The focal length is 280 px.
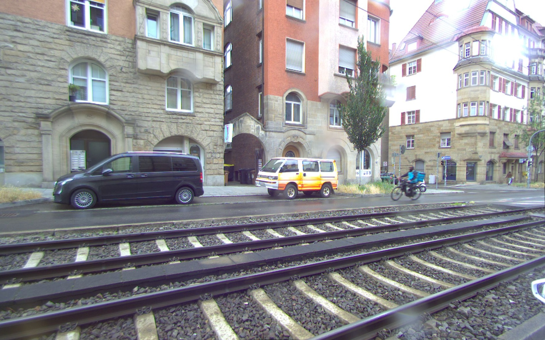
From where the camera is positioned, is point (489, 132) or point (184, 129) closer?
point (184, 129)

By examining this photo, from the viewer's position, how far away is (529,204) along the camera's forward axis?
490 inches

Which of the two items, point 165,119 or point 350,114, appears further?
point 350,114

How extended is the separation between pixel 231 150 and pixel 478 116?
2817cm

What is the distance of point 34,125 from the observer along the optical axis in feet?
39.3

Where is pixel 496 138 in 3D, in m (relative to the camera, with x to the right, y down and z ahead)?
(27.35, -3.92, 34.46)

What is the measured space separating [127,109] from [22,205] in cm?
633

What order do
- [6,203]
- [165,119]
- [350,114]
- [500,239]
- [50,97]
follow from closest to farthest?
[500,239] < [6,203] < [50,97] < [165,119] < [350,114]

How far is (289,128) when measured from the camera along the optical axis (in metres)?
18.8

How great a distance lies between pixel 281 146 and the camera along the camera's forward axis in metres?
18.3

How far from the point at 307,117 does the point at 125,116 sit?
36.8ft

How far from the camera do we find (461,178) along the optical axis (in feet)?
108

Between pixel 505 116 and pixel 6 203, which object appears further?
pixel 505 116

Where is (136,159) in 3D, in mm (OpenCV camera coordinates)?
(-4883, -438, 9877)

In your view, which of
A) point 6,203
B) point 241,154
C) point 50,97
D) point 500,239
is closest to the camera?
point 500,239

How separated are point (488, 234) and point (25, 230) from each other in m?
16.8

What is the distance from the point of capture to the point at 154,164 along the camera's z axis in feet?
33.2

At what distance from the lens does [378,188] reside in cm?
1683

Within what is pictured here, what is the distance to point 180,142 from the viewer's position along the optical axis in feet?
51.0

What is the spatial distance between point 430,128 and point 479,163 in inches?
266

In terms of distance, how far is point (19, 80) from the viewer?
11668mm

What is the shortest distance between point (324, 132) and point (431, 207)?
10.3m

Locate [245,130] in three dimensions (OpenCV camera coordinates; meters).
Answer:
(-1.76, -2.44, 17.08)
